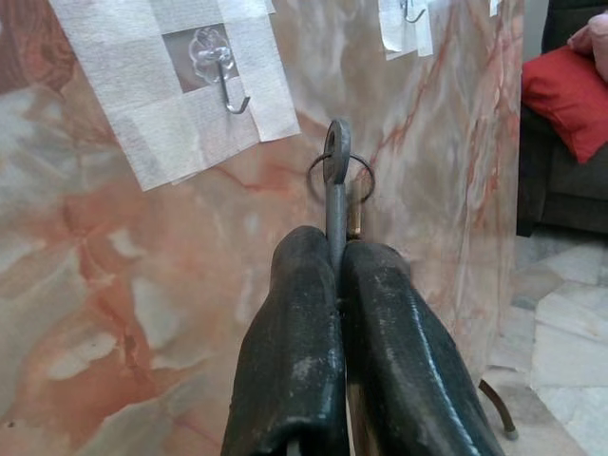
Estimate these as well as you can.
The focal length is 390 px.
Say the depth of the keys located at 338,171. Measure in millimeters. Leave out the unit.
98
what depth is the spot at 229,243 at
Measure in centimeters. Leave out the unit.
19.3
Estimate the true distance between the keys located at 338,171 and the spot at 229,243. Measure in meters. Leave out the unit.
0.108
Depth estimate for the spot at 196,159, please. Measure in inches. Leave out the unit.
6.7
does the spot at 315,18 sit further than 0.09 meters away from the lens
yes
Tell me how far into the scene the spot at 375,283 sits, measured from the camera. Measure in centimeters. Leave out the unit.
6.9
